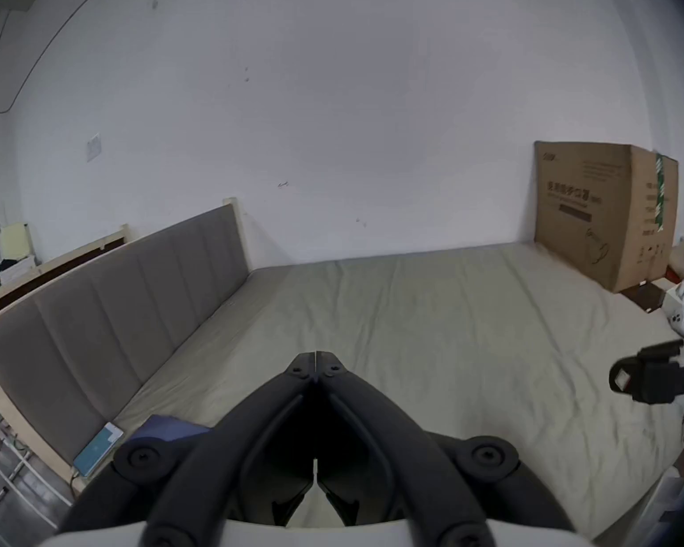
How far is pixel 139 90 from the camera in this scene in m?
0.865

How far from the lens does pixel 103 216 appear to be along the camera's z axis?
4.011ft

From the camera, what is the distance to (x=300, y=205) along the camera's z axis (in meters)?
1.125

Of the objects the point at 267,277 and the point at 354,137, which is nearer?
the point at 354,137

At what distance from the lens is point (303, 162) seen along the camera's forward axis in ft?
3.418

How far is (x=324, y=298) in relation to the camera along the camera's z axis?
87.6 cm

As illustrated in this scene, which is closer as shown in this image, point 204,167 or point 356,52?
point 356,52

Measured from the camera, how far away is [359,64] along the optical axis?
83.5 centimetres

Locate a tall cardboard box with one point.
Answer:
(601, 219)

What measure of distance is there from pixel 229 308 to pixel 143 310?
353mm

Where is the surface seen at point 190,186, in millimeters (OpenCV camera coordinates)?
(-799, -454, 1111)

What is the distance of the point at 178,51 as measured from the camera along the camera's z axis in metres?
0.781

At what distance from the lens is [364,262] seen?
1.133 meters

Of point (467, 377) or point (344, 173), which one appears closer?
point (467, 377)

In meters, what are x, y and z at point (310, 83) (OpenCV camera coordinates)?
(-0.117, -0.827, 0.885)

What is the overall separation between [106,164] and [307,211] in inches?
57.62

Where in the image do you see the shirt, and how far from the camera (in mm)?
(169, 429), 381 mm

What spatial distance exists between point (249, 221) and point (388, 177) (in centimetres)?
69.9

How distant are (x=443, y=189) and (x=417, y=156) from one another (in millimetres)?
188
